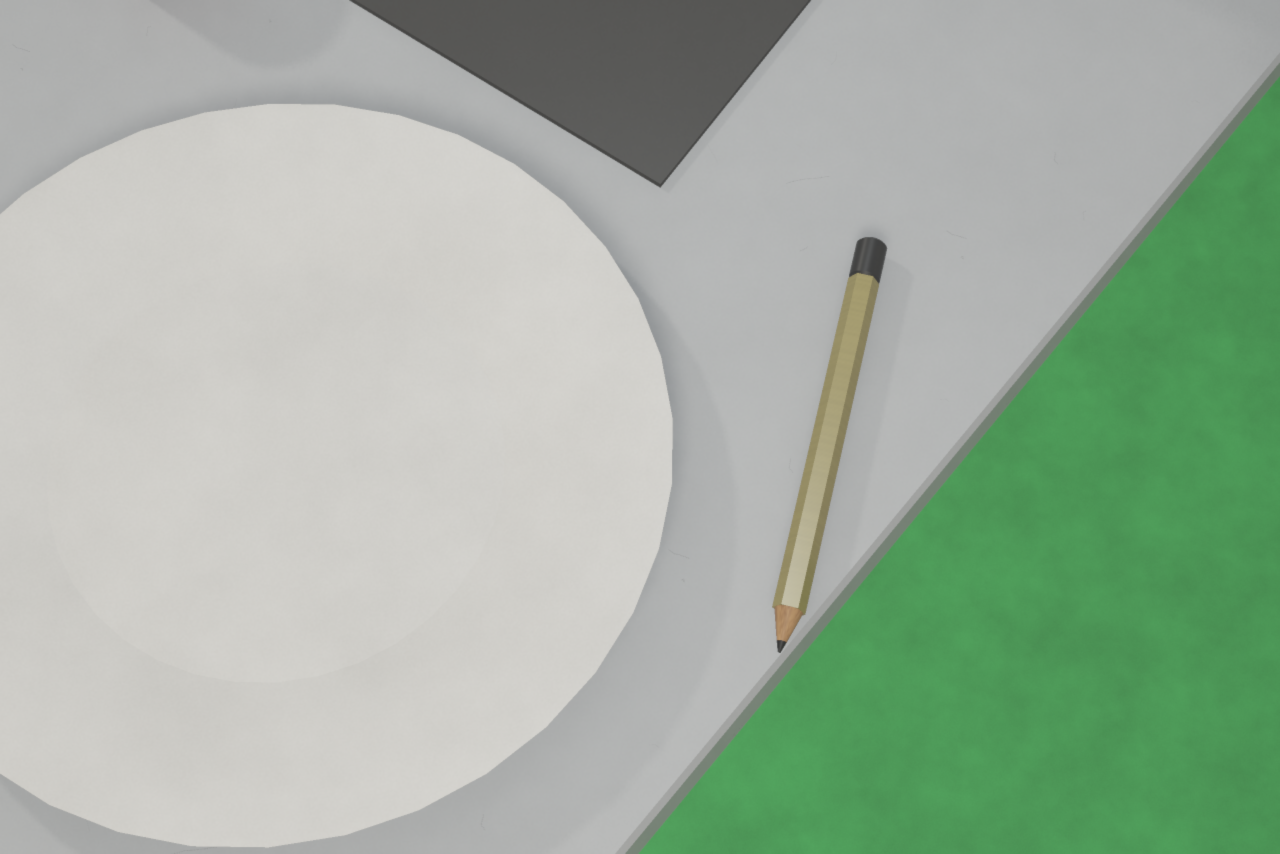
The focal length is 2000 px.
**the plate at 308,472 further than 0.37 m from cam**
Yes

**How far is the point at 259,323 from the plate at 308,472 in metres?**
About 0.06 m

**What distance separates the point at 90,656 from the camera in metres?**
About 0.61 m

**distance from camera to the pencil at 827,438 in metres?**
About 0.64 m

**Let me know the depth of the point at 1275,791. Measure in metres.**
About 1.53 m

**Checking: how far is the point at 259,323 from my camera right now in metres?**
About 0.66 m

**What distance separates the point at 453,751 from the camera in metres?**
About 0.59 m

